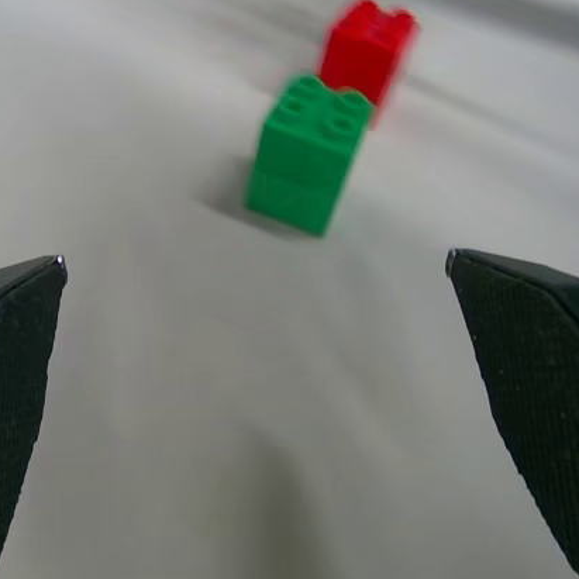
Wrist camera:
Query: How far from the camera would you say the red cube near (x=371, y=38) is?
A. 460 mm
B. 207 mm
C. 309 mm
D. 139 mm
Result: B
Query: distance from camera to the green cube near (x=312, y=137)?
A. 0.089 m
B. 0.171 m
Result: B
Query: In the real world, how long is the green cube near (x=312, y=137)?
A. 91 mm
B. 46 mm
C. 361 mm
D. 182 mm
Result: B
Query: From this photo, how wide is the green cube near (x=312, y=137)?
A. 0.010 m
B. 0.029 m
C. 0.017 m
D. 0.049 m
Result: B
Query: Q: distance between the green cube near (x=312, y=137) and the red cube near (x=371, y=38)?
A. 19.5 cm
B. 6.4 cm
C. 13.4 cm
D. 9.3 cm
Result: B
